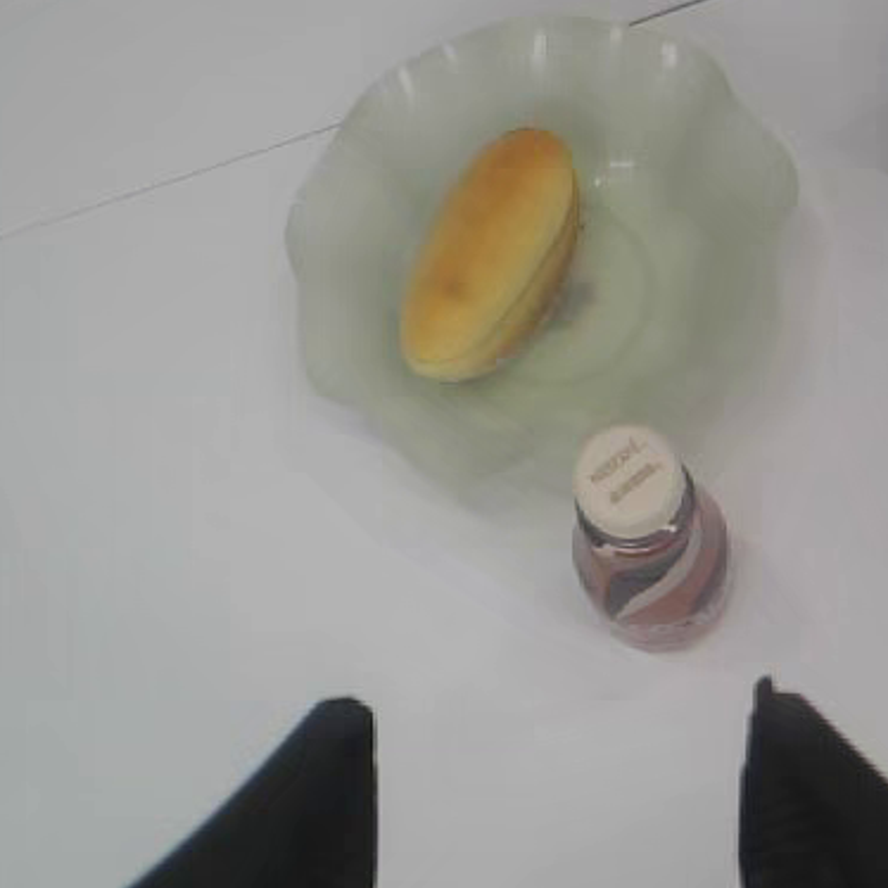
> Suppose a camera move to centre the coffee is too small. Which side of centre will the coffee still be on, right or left? Answer in JSON.
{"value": "right"}
> After spinning the image half a turn, is the coffee on the left-hand side? Answer in JSON.
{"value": "yes"}
